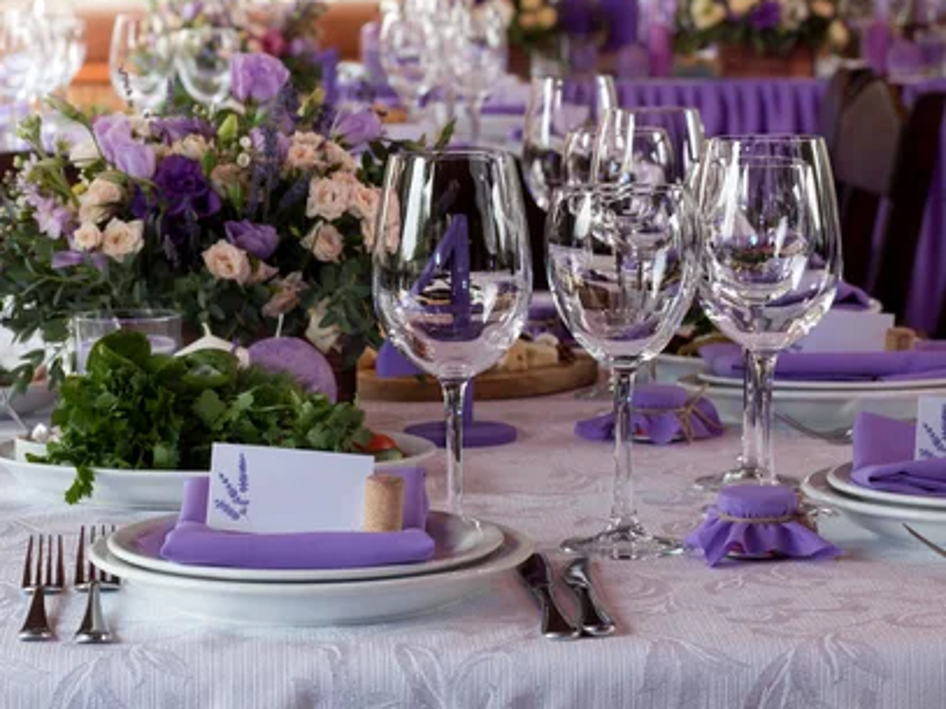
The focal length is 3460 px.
### Tell me the distance from the viewpoint to the flower arrangement in background seen at (187, 221).
A) 5.25 m B) 2.64 m
B) 2.64 m

### what's the real distance the place card seen at (287, 491) to the lavender napkin seen at (296, 545)
A) 0.10 m B) 0.05 m C) 0.20 m D) 0.02 m
A) 0.10 m

### Is the spot at (621, 159) further away from the camera than the place card seen at (287, 491)?
A) No B) Yes
B) Yes

### From where the camera sits, does the spot at (59, 298) lie nearer than the lavender napkin seen at (296, 545)?
A) No B) Yes
A) No

### Distance of the white dinner plate seen at (307, 593) from the lens?
A) 4.01 m B) 8.14 m C) 0.97 m D) 1.97 m
D) 1.97 m

### What is the depth value of the spot at (937, 449)?
A) 0.56 m B) 2.28 m C) 4.62 m D) 1.13 m
B) 2.28 m

